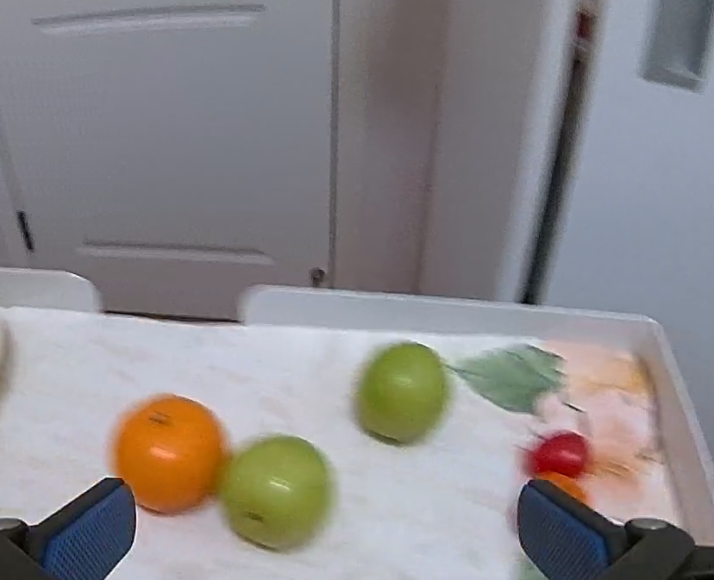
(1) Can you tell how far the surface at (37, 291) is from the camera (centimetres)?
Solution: 41.5 centimetres.
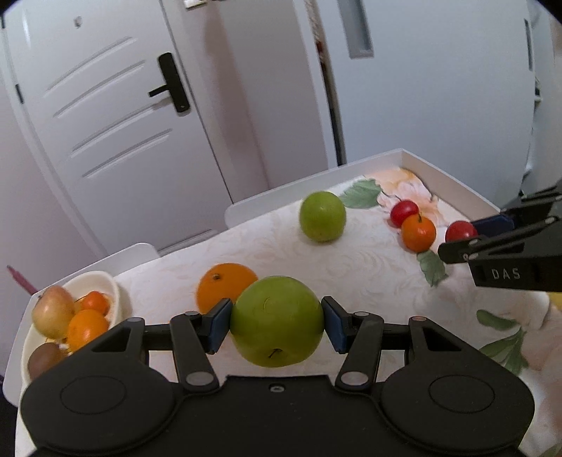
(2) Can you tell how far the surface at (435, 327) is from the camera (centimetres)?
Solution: 8.3 centimetres.
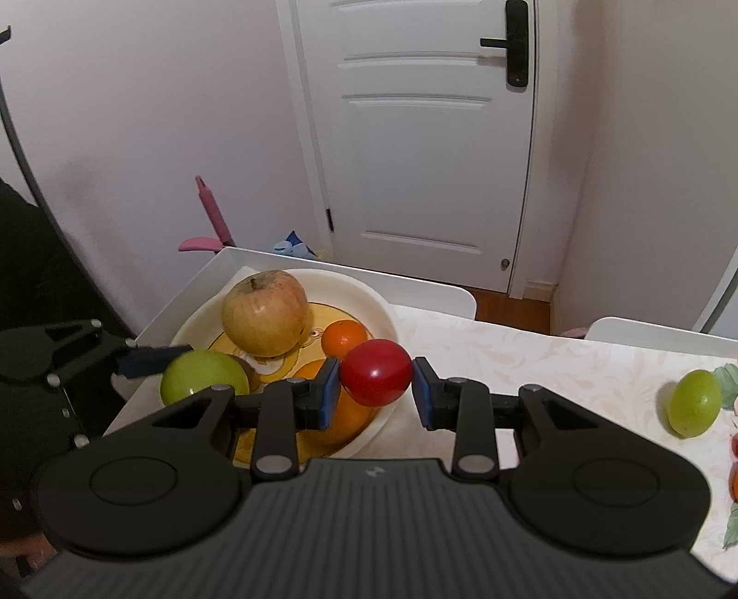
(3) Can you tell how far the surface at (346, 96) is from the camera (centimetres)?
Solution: 103.2 centimetres.
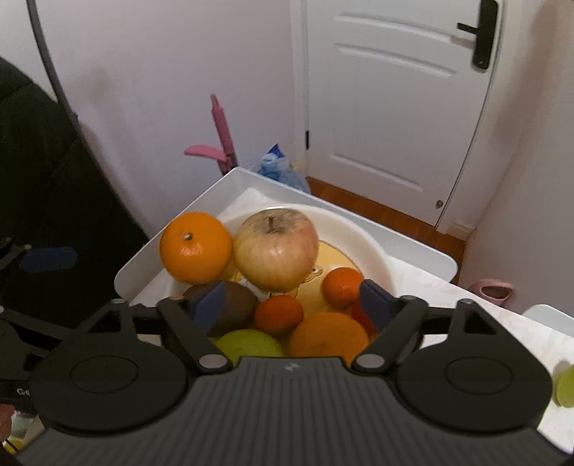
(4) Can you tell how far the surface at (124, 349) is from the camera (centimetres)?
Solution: 5.4 centimetres.
